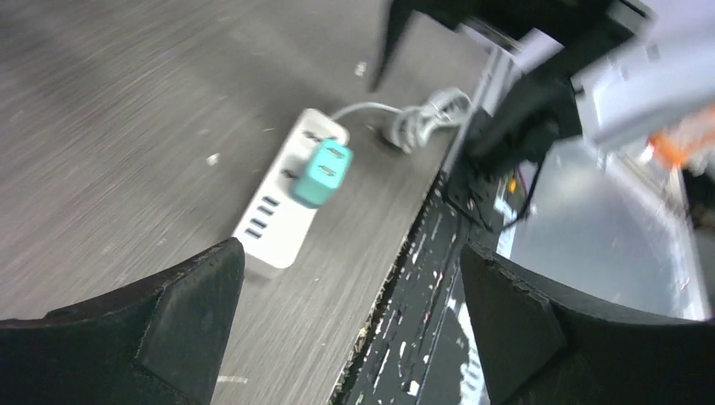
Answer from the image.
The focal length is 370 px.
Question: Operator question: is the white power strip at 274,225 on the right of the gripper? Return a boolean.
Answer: False

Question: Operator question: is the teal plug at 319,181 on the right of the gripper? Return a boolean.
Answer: False

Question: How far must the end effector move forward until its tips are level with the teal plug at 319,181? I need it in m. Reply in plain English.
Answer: Along the gripper's pointing direction, the teal plug at 319,181 lies ahead of the fingertips by 0.101 metres.

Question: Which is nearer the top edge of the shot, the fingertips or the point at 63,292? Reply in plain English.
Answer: The fingertips are closer to the top edge than the point at 63,292.

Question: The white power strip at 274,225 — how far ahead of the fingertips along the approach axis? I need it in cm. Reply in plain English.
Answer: Along the tool axis, the white power strip at 274,225 sits beyond the tool tip by 8.7 centimetres.

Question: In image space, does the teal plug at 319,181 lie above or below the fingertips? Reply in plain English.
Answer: In the picture, the teal plug at 319,181 is above the fingertips.

